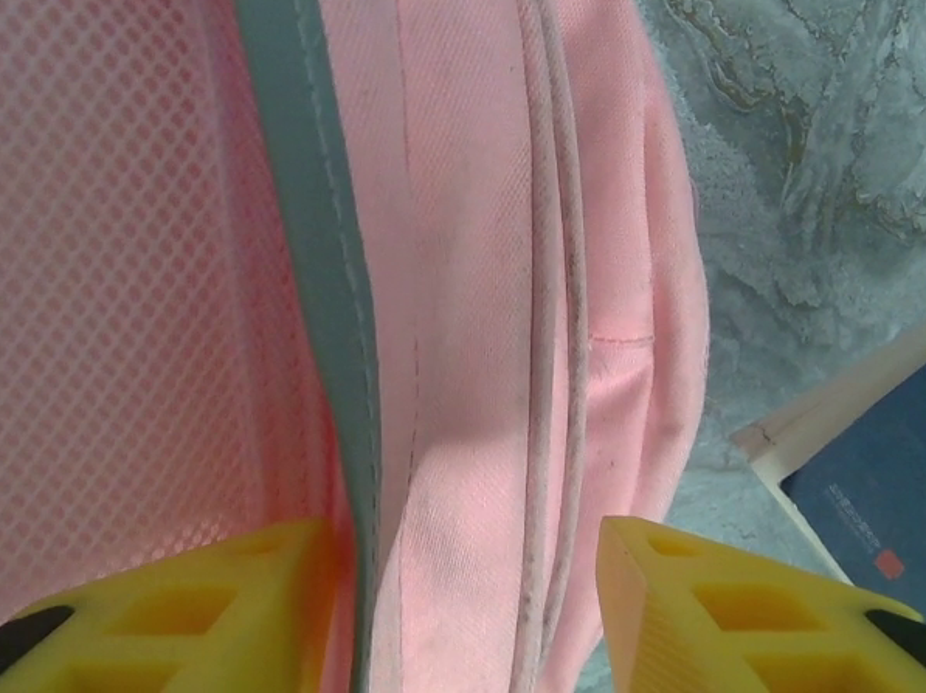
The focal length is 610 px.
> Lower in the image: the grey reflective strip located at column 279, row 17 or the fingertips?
the fingertips
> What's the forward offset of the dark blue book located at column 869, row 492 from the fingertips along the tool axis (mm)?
57
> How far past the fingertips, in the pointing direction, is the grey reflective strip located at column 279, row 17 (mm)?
10
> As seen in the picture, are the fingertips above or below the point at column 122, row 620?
above
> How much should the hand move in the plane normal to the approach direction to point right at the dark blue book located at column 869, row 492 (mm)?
right: 107, down: 38
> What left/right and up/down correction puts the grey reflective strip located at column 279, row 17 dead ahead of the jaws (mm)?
left: 22, up: 73
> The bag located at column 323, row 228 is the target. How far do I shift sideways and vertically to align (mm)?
left: 18, up: 50
